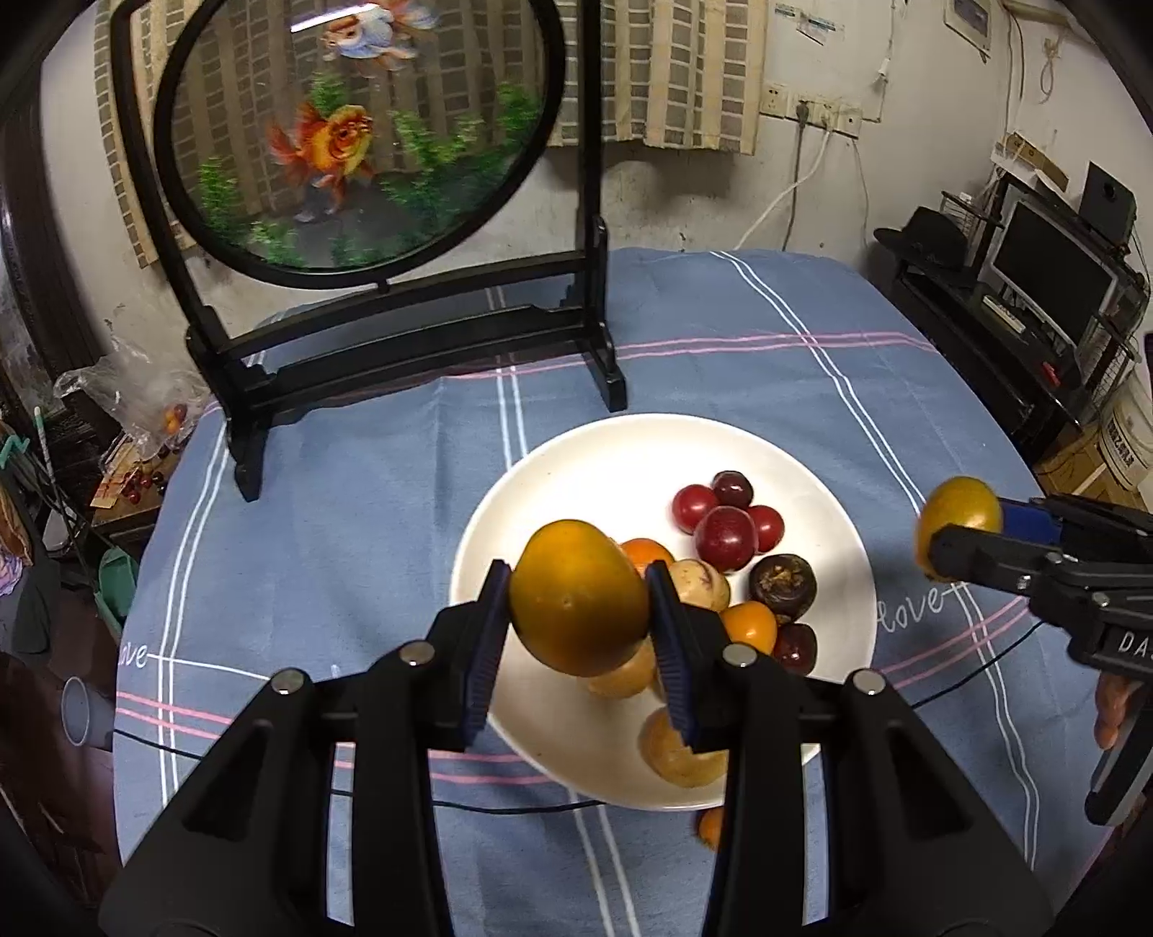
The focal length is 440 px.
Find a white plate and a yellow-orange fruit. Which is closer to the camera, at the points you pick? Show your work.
White plate: at (555, 469), depth ≈ 29.8 cm
Yellow-orange fruit: at (577, 599), depth ≈ 9.8 cm
Comparison: 9.8 < 29.8
Closer: yellow-orange fruit
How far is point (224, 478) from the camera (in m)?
0.316
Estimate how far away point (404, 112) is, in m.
0.211
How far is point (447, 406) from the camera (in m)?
0.369
